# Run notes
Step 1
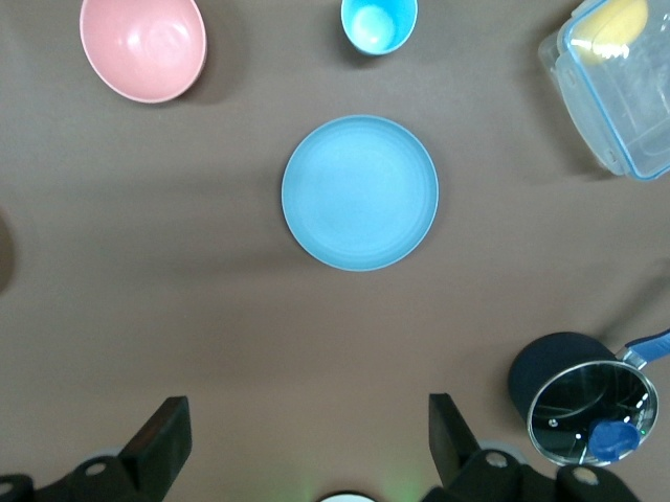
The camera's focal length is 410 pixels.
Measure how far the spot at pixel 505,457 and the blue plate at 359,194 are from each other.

My estimate is 44.7 centimetres.

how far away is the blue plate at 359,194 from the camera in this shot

About 53.0 centimetres.

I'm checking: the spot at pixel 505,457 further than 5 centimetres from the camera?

yes

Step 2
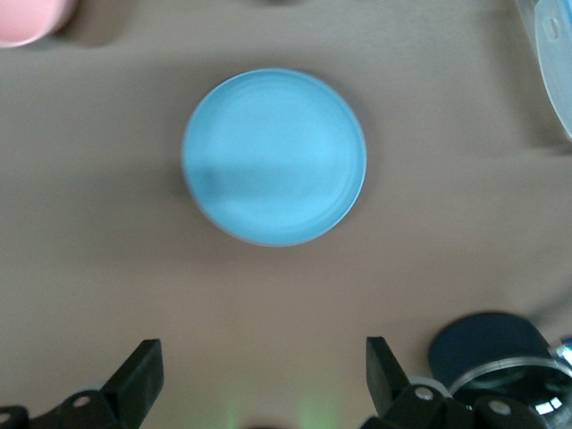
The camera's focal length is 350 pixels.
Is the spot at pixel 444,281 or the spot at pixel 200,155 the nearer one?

The nearer one is the spot at pixel 200,155.

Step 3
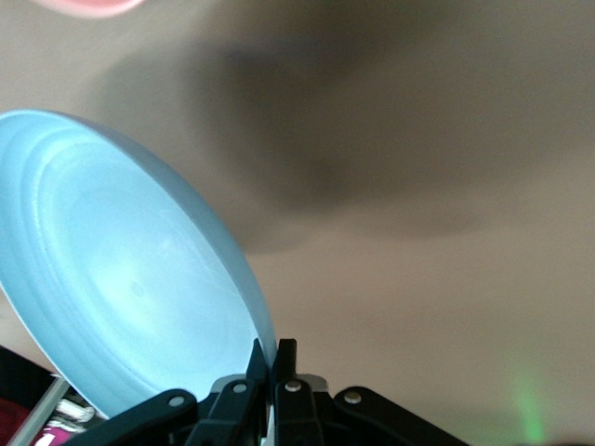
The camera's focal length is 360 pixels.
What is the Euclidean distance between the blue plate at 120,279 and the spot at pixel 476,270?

Best guess: 26.0 centimetres.

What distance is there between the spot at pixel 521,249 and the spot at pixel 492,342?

The distance is about 14.2 centimetres.

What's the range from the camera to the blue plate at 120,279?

It's about 18.2 centimetres away.

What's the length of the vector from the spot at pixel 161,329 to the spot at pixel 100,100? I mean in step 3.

About 20.0 centimetres.

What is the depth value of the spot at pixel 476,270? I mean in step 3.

Roughly 29.2 centimetres from the viewpoint.

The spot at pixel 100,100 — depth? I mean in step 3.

Roughly 28.3 centimetres from the viewpoint.

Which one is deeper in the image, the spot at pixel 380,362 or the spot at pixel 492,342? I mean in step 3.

The spot at pixel 380,362 is further away.

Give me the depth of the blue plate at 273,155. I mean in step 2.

Maybe 39.2 centimetres.

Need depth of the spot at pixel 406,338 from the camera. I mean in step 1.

About 59.5 centimetres.

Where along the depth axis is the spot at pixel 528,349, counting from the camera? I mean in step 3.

It's about 34.7 centimetres away.

